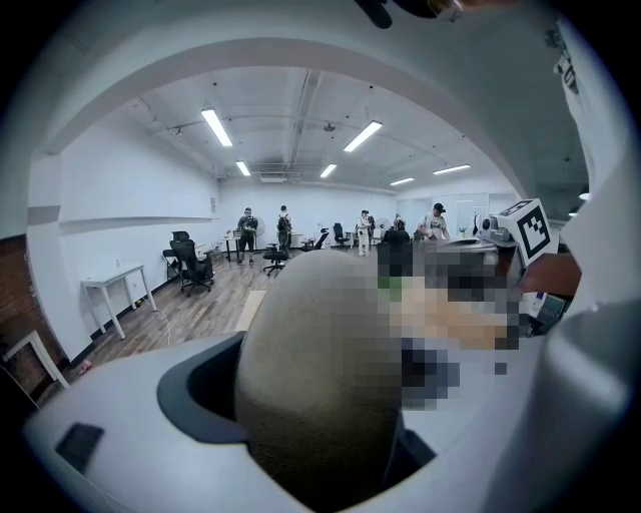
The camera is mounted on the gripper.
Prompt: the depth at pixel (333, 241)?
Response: 632.4 cm.

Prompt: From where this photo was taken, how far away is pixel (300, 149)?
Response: 410.4 cm.

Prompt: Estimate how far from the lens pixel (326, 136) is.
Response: 344.5 cm.

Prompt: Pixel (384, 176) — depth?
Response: 598.4 cm.

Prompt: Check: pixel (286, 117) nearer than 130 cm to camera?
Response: No.

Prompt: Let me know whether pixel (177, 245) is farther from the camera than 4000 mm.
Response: No.

